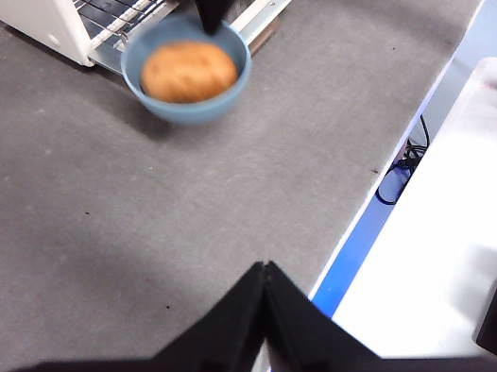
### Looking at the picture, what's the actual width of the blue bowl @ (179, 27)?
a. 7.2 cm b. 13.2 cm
b

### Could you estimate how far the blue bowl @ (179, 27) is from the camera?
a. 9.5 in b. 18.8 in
b

